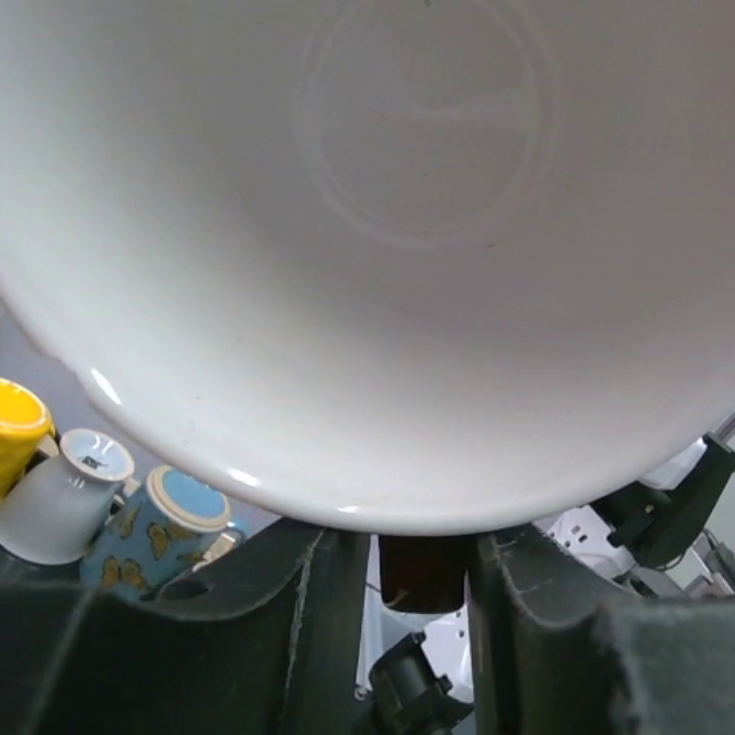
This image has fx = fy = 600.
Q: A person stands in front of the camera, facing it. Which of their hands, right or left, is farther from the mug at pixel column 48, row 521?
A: Left.
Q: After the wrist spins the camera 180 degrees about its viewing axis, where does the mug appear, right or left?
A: Right.
